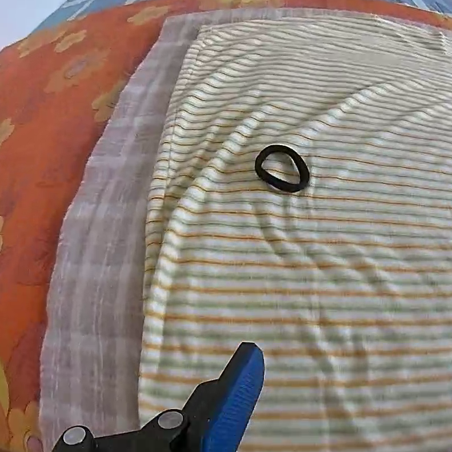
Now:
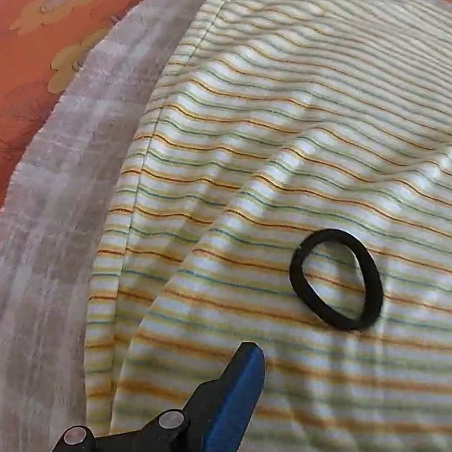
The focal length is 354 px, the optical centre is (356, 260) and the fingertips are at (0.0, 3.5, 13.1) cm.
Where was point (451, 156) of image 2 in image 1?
[349, 102]
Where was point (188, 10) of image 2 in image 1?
[177, 58]
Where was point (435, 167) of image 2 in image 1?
[338, 110]
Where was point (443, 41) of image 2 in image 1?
[348, 39]
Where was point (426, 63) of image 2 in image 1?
[335, 56]
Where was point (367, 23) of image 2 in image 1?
[292, 42]
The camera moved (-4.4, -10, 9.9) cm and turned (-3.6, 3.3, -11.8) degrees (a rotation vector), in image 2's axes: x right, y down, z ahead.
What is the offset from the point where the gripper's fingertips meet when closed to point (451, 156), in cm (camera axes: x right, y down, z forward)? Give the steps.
Same point in image 1: (349, 102)
Lens distortion: significant, but it mostly cancels in the depth
With the camera's turn undone = (349, 102) rotated by (3.6, -3.3, 11.8) degrees = (364, 75)
Parallax in x = 364 - 451 = -87 px
Pixels from centre = 364 - 356 = 8 px
Depth = (focal length × move right - pixels from centre × move ahead) / parallax = (354 × (-4.4) - 8 × 9.9) / (-87) = (-1557.6 - 79.2) / (-87) = -1636.8 / (-87) = 18.8 cm
Right of the camera ≈ 5.4 cm
Down from the camera ≈ -5.9 cm
Offset = (right, down, depth) - fingertips = (5.4, -5.9, 18.8) - (0.0, 3.5, 13.1) = (5.4, -9.4, 5.7) cm
Between the fingers? no
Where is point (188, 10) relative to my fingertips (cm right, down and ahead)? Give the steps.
Same point in image 1: (177, 58)
Lens distortion: too large to triangulate
Depth ≈ 17.7 cm
Right of the camera ≈ -11.6 cm
Down from the camera ≈ -17.2 cm
Offset = (right, down, depth) - fingertips = (-11.6, -17.2, 17.7) - (0.0, 3.5, 13.1) = (-11.6, -20.7, 4.6) cm
Between the fingers? no
